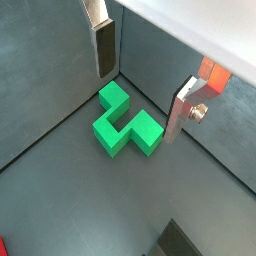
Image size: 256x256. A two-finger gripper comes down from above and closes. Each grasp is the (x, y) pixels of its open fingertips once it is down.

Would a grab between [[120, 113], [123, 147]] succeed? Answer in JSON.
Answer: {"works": false, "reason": "too_narrow"}

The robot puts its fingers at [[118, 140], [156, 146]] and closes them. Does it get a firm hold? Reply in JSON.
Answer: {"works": false, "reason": "too_narrow"}

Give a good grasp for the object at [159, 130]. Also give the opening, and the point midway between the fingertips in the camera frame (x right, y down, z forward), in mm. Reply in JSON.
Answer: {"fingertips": [[120, 125], [122, 162]], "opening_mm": 69, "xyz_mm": [-7, 22, 332]}

